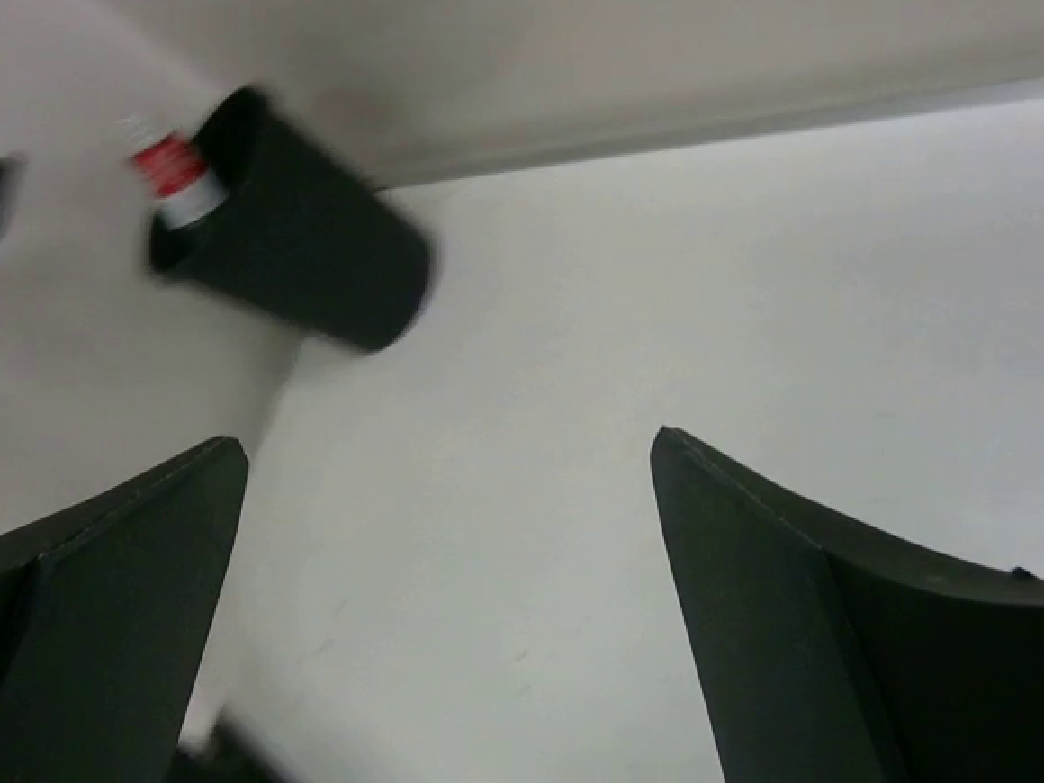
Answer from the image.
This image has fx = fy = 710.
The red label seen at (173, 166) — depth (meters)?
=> 0.759m.
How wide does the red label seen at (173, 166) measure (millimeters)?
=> 58mm.
